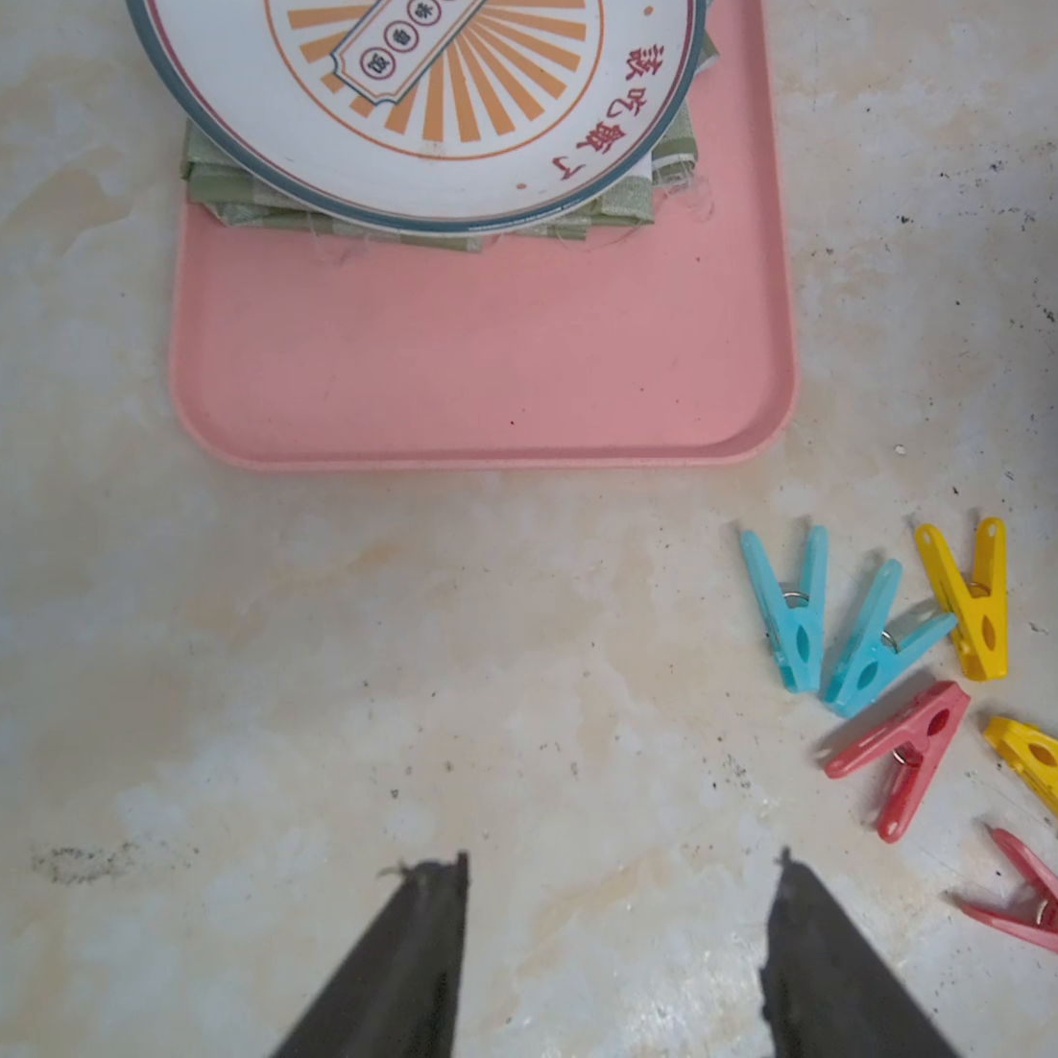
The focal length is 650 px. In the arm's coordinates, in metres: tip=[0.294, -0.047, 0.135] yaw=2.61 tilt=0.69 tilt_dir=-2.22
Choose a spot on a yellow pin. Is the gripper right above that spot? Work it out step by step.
Yellow pin: at (1046, 763)
Going straight down, the gripper lands at: (555, 759)
Gap right in the picture: about 0.170 m
Gap up in the picture: about -0.003 m
Picture right, in the arm's axes = (cos(yaw), sin(yaw)) = (cos(2.61), sin(2.61)) = (-0.862, 0.507)
Picture up, in the arm's axes = (-sin(yaw), cos(yaw)) = (-0.507, -0.862)
Move = gap right * picture right + gap up * picture up = 0.170 * (-0.862, 0.507) + (-0.003) * (-0.507, -0.862) = (-0.145, 0.089) m
New position = tip + move = (0.294, -0.047) + (-0.145, 0.089) = (0.149, 0.042) m
Length of the move = sqrt((-0.145)^2 + 0.089^2) = 0.170 m
Lined up (within 0.02 m)? 0.170 >= 0.02, so no
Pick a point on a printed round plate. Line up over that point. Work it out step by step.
Printed round plate: at (439, 67)
Going straight down, the gripper lands at: (555, 759)
Gap right in the picture: about -0.046 m
Gap up in the picture: about 0.230 m
Picture right, in the arm's axes = (cos(yaw), sin(yaw)) = (cos(2.61), sin(2.61)) = (-0.862, 0.507)
Picture up, in the arm's axes = (-sin(yaw), cos(yaw)) = (-0.507, -0.862)
Move = gap right * picture right + gap up * picture up = -0.046 * (-0.862, 0.507) + 0.230 * (-0.507, -0.862) = (-0.077, -0.222) m
New position = tip + move = (0.294, -0.047) + (-0.077, -0.222) = (0.217, -0.269) m
Length of the move = sqrt((-0.077)^2 + (-0.222)^2) = 0.235 m
Lined up before the move (within 0.02 m)? 0.235 >= 0.02, so no
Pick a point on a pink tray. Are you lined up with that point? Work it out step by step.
Pink tray: at (605, 351)
Going straight down, the gripper lands at: (555, 759)
Gap right in the picture: about 0.018 m
Gap up in the picture: about 0.136 m
Picture right, in the arm's axes = (cos(yaw), sin(yaw)) = (cos(2.61), sin(2.61)) = (-0.862, 0.507)
Picture up, in the arm's axes = (-sin(yaw), cos(yaw)) = (-0.507, -0.862)
Move = gap right * picture right + gap up * picture up = 0.018 * (-0.862, 0.507) + 0.136 * (-0.507, -0.862) = (-0.084, -0.108) m
New position = tip + move = (0.294, -0.047) + (-0.084, -0.108) = (0.210, -0.155) m
Length of the move = sqrt((-0.084)^2 + (-0.108)^2) = 0.137 m
Lined up (within 0.02 m)? 0.137 >= 0.02, so no
